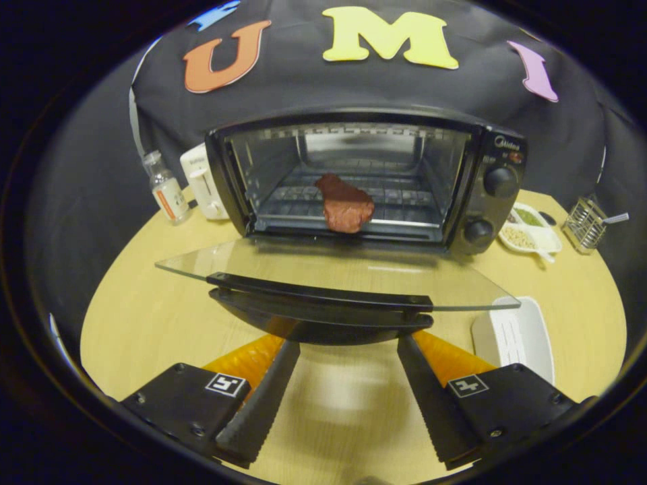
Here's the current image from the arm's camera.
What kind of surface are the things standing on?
A light wooden table
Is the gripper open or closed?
Open
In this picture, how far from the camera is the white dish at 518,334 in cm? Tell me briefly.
It's roughly 12.2 centimeters from the lens.
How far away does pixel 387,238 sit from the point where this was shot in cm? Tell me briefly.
I'd say 25.8 centimeters.
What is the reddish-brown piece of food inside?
The toaster oven
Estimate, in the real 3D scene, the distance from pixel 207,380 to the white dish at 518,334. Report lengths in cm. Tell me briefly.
Straight line: 24.5 centimeters.
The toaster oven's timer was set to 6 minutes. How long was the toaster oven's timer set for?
The toaster oven's timer was set for 6 minutes.
